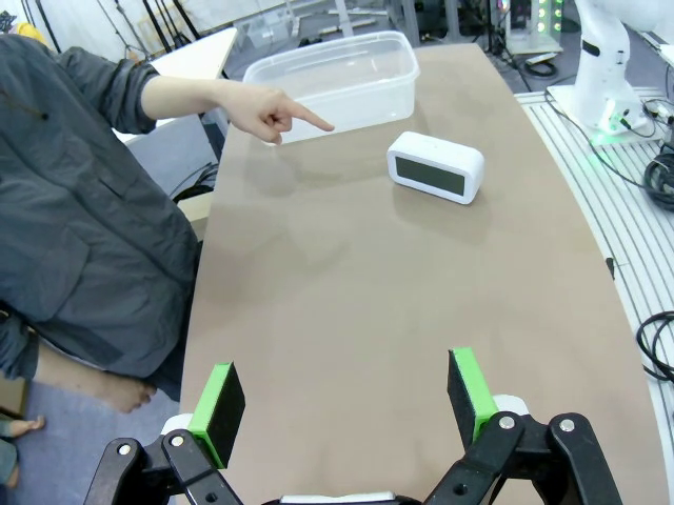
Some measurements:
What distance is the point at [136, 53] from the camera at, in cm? Approximately 309.3 centimetres.
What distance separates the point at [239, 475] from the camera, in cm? I'd say 40.0 centimetres.
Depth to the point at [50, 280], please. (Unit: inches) Around 16.1 inches.
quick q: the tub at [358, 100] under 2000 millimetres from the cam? yes
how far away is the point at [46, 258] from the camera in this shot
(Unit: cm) Roughly 40.1 centimetres.
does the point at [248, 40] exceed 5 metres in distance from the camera no
